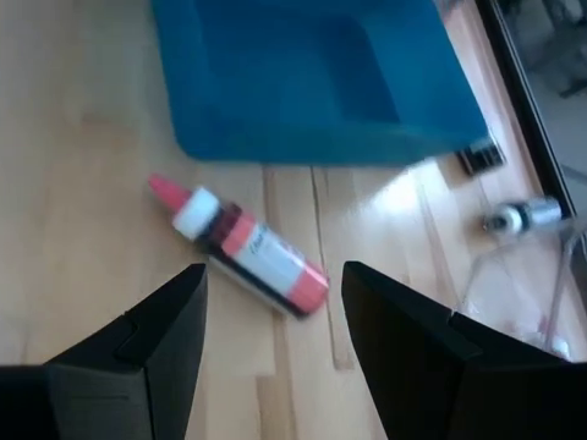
Operator check: the pink bottle left or right of TCP?

Left, I think.

How much farther forward along the approach axis is the pink bottle than the fingertips in centimetres? No need to be exact.

Looks like 10 cm.

